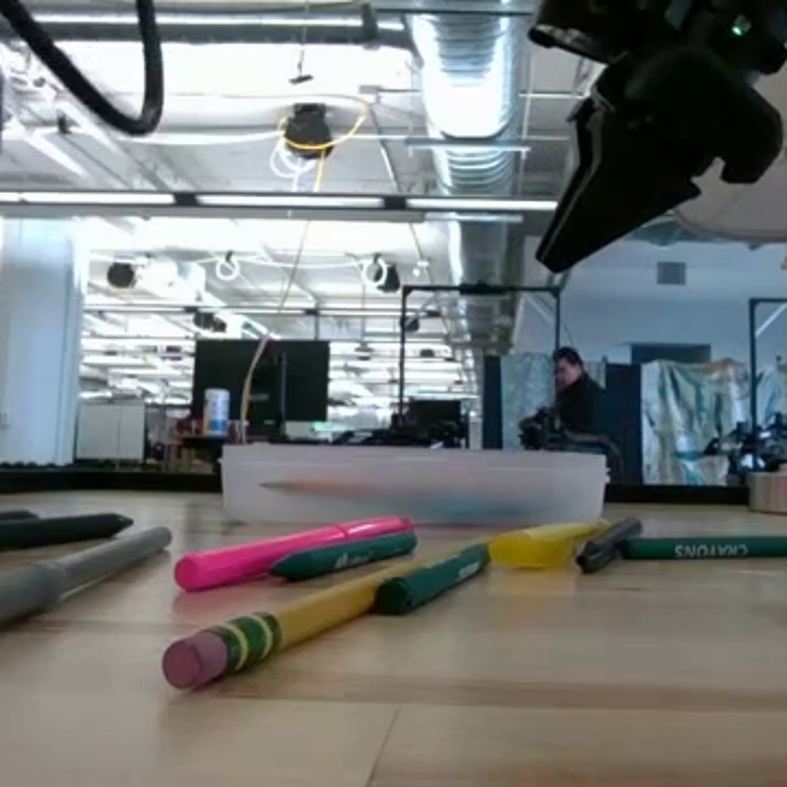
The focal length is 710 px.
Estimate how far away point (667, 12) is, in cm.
32.0
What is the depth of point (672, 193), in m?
0.34
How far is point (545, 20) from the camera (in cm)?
32.4
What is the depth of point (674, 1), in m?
0.32
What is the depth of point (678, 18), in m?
0.32
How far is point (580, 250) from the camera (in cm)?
35.7
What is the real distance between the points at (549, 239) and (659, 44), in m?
0.11
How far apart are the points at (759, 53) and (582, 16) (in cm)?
8.5
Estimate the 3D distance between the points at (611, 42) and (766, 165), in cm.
9.9
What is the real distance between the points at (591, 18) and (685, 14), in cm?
4.2
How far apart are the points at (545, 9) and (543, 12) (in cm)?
0.2
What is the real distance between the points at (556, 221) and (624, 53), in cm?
8.7
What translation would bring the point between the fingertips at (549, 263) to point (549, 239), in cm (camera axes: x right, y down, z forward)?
0.1, -1.4, 0.7
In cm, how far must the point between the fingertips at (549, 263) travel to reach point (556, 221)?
2.4
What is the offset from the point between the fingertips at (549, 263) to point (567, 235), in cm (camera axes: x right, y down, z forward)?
0.7, -1.0, -2.3
